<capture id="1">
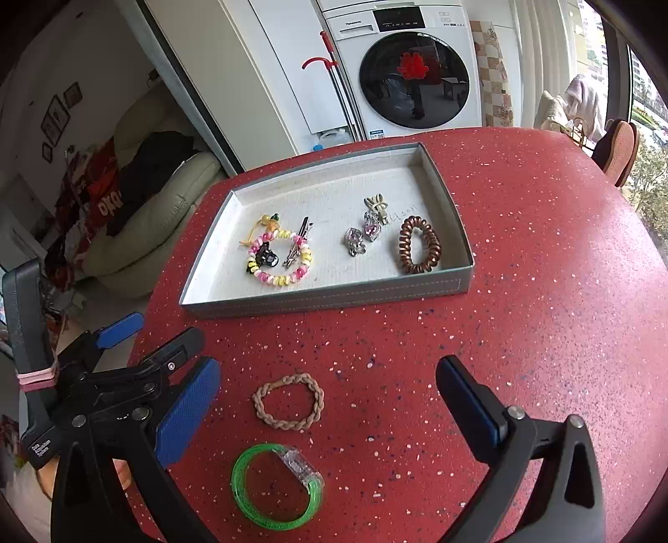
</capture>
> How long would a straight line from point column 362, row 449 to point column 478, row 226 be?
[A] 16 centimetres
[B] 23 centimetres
B
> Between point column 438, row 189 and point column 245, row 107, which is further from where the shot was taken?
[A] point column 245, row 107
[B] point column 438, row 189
A
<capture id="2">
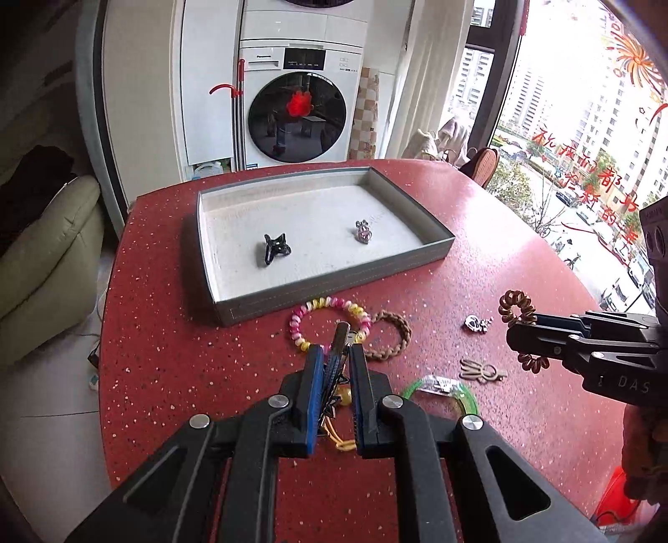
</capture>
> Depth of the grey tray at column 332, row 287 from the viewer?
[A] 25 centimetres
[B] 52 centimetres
A
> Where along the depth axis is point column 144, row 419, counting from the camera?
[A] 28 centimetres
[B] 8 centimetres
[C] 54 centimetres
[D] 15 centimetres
D
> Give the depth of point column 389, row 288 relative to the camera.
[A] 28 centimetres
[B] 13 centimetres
A
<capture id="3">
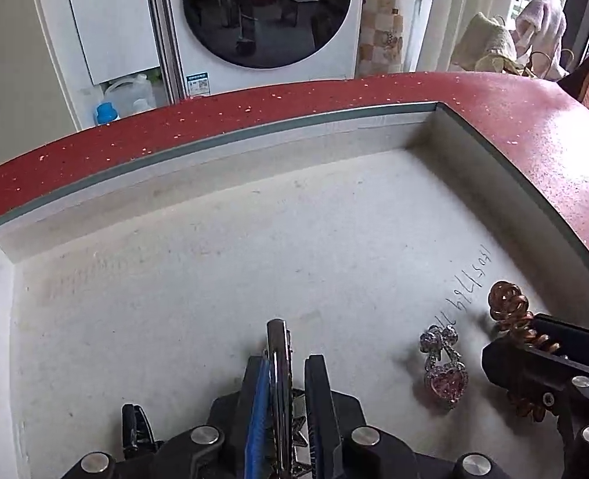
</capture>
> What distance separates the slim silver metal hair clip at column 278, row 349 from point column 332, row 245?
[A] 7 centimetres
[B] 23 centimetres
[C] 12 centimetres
A
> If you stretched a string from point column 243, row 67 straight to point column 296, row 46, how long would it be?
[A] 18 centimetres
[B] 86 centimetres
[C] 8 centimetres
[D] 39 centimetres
A
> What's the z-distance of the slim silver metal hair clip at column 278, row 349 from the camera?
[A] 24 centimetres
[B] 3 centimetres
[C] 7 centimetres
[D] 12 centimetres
D
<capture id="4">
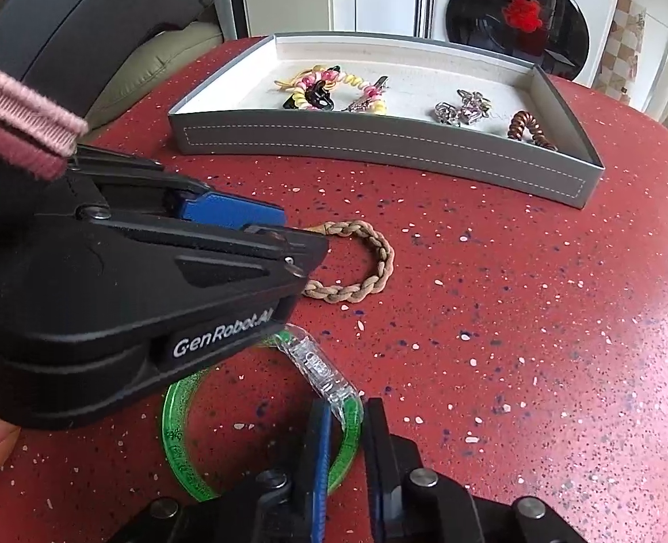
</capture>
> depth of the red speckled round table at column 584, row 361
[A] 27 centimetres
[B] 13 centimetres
B
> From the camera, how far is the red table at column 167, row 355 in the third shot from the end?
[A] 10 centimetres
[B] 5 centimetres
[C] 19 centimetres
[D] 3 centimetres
C
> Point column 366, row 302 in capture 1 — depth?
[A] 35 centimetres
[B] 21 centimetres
B
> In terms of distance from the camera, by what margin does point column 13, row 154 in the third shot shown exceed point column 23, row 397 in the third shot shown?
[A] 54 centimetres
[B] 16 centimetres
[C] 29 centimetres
A
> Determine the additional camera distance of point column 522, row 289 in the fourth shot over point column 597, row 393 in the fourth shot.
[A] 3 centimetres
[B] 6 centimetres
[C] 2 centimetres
A
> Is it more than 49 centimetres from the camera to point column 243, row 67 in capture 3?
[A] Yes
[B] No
A
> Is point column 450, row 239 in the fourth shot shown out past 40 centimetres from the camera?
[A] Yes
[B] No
B
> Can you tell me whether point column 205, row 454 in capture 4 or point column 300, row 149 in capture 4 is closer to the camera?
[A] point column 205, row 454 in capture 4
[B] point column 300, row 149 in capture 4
A
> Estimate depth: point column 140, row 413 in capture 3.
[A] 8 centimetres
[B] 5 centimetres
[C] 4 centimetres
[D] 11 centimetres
D
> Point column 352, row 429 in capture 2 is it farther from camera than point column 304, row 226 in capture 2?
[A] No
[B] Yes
A
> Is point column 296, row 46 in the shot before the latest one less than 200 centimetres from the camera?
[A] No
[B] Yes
B
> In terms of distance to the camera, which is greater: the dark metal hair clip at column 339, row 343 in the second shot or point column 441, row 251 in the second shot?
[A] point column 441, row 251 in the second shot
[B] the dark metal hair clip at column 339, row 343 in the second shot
A
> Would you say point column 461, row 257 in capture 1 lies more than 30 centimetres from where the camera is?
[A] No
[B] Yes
A
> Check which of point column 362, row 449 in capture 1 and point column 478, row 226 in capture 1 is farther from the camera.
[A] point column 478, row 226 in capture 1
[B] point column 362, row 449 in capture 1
A
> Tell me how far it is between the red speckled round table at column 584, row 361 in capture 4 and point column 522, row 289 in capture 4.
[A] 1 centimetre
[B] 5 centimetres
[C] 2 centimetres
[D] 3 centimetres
B
